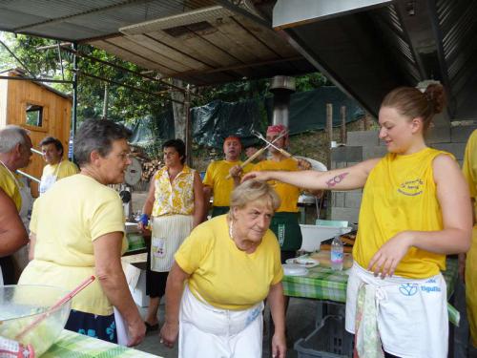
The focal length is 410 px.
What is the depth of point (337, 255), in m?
2.709
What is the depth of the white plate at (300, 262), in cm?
281.6
